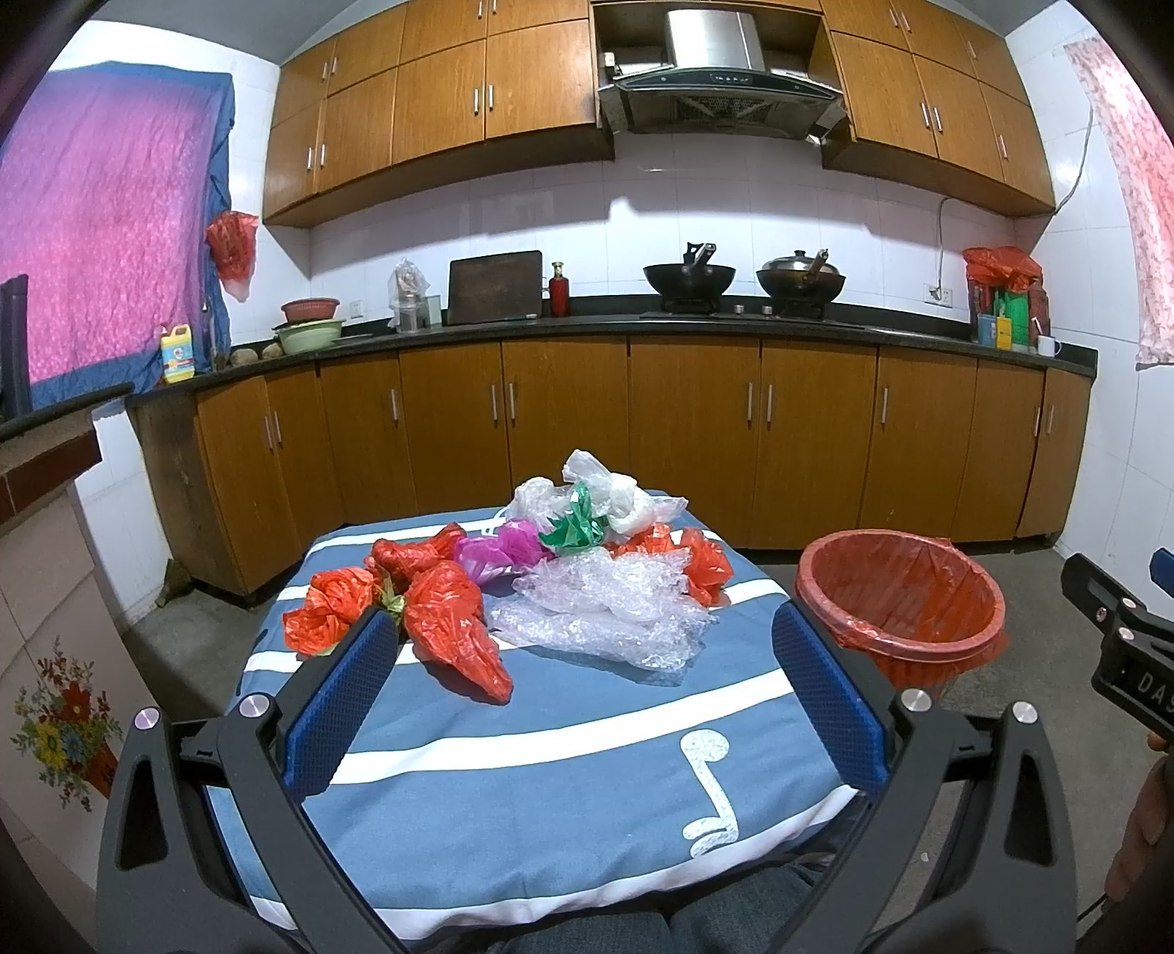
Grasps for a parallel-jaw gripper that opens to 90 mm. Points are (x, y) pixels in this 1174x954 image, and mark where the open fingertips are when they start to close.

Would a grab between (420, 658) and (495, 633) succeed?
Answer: Yes

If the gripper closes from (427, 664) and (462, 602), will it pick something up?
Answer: No

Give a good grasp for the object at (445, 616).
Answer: [[396, 641], [495, 619]]

